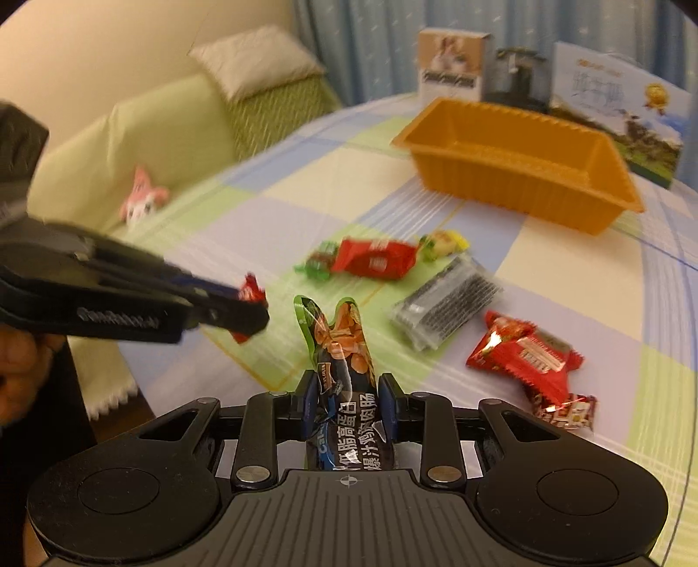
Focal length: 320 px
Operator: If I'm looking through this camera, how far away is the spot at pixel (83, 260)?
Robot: 9.9 cm.
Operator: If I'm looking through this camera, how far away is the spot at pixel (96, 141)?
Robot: 86.8 cm.
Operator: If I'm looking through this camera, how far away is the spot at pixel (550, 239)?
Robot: 27.1 cm.
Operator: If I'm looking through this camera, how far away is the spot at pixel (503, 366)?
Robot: 16.0 cm.
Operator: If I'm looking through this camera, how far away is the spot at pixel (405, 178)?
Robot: 37.0 cm.
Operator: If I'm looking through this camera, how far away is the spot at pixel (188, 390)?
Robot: 19.9 cm.
